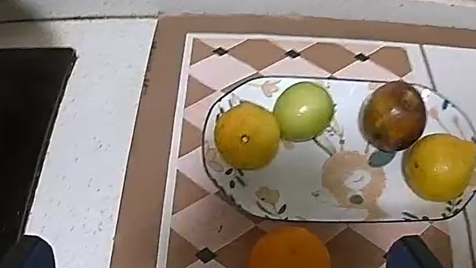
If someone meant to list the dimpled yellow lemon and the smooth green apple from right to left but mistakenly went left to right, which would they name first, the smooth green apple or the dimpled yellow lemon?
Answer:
the smooth green apple
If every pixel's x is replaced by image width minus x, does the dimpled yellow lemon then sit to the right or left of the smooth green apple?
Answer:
left
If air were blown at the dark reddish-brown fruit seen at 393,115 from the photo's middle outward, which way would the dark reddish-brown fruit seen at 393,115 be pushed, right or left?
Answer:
right
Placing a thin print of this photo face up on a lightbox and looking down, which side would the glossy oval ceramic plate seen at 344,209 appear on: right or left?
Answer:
right
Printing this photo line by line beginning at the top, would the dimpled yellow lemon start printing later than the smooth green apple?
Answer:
yes
